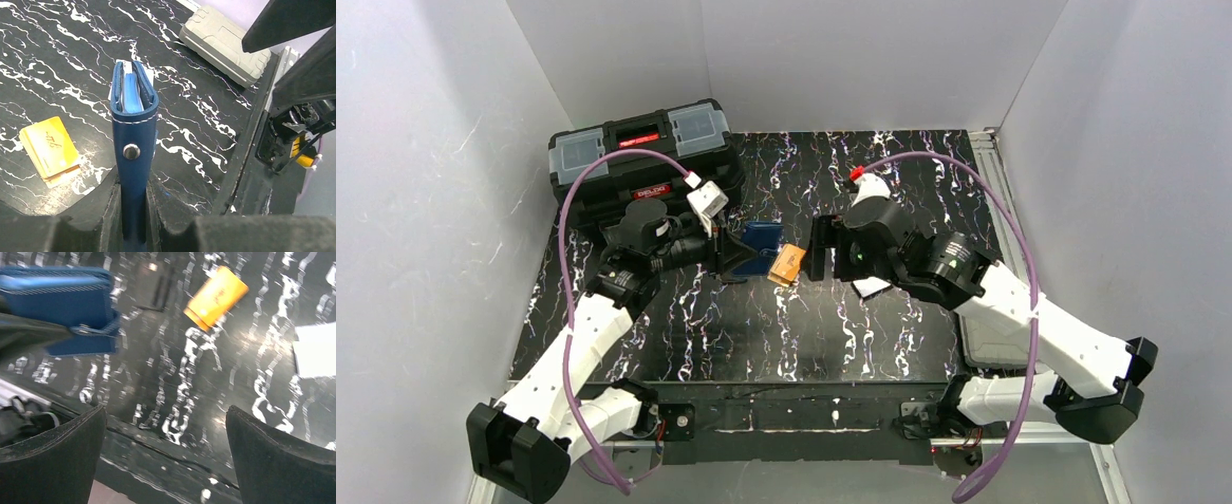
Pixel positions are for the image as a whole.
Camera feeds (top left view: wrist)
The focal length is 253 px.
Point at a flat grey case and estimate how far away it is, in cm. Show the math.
Location: (223, 43)
Endpoints: (189, 18), (263, 73)
Span in the image = sqrt((263 - 189)**2 + (73 - 18)**2) = 92 px
Actual span ~ 19.9 cm
Distance from the camera = focal length * actual span / span in the image = 253 * 19.9 / 92 = 54.7 cm
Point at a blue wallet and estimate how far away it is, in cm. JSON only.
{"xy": [133, 116], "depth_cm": 8.9}
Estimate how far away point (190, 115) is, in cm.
49.7
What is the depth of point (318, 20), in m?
0.20
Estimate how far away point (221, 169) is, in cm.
46.6
